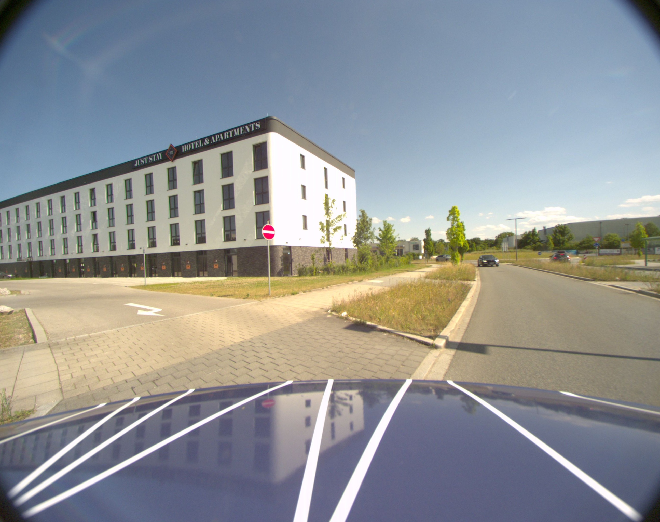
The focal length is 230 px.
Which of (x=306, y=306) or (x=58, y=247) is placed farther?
(x=58, y=247)

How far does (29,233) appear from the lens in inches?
1595

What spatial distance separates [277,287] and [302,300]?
14.8 ft

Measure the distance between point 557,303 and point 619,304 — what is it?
1494 mm

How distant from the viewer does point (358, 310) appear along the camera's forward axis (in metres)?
6.74

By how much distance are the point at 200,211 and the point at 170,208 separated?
3.28m

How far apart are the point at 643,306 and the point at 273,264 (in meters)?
20.4

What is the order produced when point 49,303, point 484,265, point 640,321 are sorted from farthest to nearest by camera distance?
point 484,265
point 49,303
point 640,321

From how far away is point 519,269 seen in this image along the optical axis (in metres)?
25.9

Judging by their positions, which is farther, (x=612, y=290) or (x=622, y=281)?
(x=622, y=281)

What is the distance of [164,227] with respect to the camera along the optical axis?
2671cm

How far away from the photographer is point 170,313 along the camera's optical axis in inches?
288

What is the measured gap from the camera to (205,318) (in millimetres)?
6288

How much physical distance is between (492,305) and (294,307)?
660cm

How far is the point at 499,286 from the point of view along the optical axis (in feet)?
41.2

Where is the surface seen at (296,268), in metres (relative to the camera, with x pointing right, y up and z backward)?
(-3.42, -0.52, -23.02)

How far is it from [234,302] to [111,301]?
303 inches

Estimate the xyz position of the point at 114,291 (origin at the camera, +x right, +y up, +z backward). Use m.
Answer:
(-15.04, -1.90, -16.10)

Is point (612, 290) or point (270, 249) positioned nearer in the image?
point (612, 290)

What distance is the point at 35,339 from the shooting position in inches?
188

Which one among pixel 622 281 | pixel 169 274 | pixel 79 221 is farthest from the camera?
pixel 79 221

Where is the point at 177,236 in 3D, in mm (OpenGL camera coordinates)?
(-17425, 3056, -26173)

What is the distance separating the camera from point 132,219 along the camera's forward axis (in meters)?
29.8
